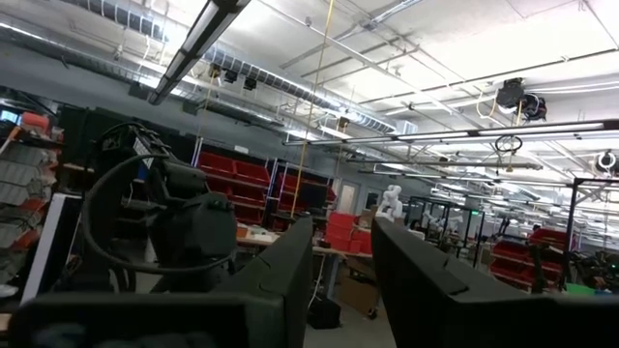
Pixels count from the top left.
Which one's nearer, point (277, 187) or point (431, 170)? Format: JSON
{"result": "point (277, 187)"}

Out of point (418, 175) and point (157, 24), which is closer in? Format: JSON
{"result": "point (157, 24)"}

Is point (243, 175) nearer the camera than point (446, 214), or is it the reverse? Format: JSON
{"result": "point (243, 175)"}

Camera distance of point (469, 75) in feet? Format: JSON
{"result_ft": 11.3}

